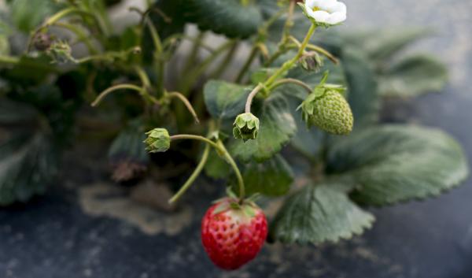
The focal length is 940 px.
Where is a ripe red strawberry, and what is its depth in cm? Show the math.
Position in the image: (233, 232)
Endpoints: (219, 266), (247, 202)
Apparent size = √((247 - 219)² + (266 - 202)²) = 70 px
True size ≈ 3.6 cm
Depth = focal length · true size / apparent size = 940 · 3.6 / 70 = 48.3 cm
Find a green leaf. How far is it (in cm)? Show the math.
Position in the image: (398, 164)
Endpoints: (327, 164), (467, 165)
Apparent size = √((467 - 327)² + (165 - 164)²) = 140 px
True size ≈ 8.9 cm
Depth = focal length · true size / apparent size = 940 · 8.9 / 140 = 59.8 cm
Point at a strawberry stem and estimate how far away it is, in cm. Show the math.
Position in the image: (204, 159)
Endpoints: (171, 135), (245, 190)
Apparent size = √((245 - 171)² + (190 - 135)²) = 92 px
True size ≈ 4.5 cm
Depth = focal length · true size / apparent size = 940 · 4.5 / 92 = 46.0 cm
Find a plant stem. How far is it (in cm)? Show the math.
Position in the image: (157, 57)
Endpoints: (148, 18), (161, 94)
Apparent size = √((161 - 148)² + (94 - 18)²) = 77 px
True size ≈ 4.4 cm
Depth = focal length · true size / apparent size = 940 · 4.4 / 77 = 53.7 cm
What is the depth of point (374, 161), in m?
0.605
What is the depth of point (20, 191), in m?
0.569
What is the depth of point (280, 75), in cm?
49.2
